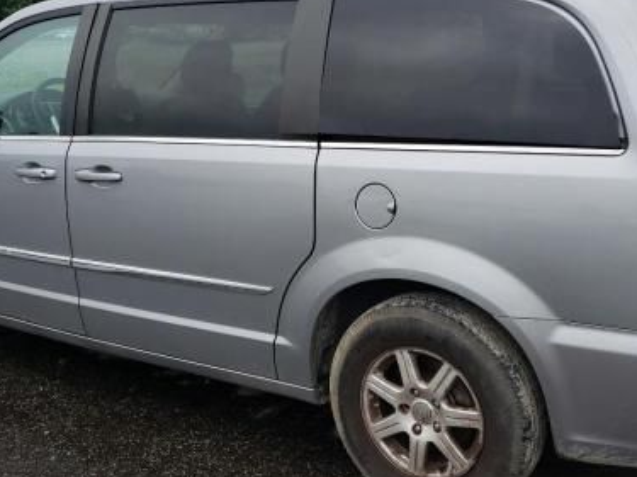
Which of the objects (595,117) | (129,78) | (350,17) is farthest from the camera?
(129,78)

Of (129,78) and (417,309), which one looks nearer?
(417,309)

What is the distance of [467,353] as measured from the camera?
9.22 feet

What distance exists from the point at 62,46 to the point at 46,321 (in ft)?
4.09

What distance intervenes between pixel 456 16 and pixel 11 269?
2.43m

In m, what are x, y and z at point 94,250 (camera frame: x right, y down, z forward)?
(-0.94, 0.05, 3.80)

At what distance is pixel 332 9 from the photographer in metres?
3.21

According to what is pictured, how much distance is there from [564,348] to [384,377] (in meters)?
0.68

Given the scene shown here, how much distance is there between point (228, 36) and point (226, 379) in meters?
1.34

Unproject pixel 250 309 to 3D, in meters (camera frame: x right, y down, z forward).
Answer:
(-0.25, 0.27, 3.37)

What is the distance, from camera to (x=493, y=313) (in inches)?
108

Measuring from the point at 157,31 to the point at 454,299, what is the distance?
1735mm

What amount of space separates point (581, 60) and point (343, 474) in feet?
5.72

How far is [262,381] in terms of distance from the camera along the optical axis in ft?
11.3

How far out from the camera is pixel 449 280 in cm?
280

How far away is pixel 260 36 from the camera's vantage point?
339 centimetres

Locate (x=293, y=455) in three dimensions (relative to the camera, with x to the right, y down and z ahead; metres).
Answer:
(-0.10, 0.85, 3.56)

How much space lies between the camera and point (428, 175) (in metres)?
2.83

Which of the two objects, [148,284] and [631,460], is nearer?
[631,460]

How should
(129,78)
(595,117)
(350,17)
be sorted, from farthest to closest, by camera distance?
(129,78) > (350,17) > (595,117)

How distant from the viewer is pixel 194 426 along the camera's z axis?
3.85 metres

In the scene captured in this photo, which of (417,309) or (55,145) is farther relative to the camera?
(55,145)

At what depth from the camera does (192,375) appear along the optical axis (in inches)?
175
